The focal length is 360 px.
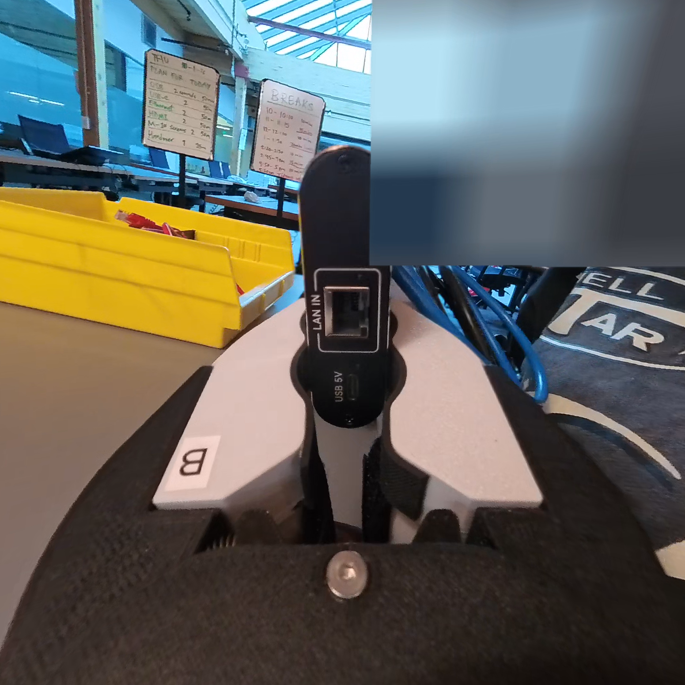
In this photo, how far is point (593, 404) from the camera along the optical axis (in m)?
0.168

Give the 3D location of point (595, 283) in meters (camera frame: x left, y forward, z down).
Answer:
(-0.168, 0.230, -0.040)

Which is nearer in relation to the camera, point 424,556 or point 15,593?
point 424,556

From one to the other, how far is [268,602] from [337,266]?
6.6cm

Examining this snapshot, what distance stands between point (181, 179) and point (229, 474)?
1665 millimetres

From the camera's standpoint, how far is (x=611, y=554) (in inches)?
2.17

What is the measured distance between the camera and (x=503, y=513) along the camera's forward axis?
0.061 meters

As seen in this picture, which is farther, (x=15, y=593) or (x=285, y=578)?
(x=15, y=593)

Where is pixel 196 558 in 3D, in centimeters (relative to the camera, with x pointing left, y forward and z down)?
(2.1, 5.3, 3.1)

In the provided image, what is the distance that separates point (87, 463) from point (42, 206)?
38.1 centimetres

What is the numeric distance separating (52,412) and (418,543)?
0.856 ft

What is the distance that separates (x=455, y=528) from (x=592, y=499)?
0.085 feet

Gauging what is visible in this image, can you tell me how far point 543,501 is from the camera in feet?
0.206

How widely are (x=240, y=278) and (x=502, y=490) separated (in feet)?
1.630

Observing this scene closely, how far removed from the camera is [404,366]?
0.306ft

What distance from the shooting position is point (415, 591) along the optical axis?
4.9 cm

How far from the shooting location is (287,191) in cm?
268.2

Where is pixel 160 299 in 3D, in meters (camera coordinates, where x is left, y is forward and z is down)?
(0.168, 0.335, -0.042)

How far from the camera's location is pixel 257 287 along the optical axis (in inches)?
15.58

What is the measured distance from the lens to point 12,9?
12.932 ft
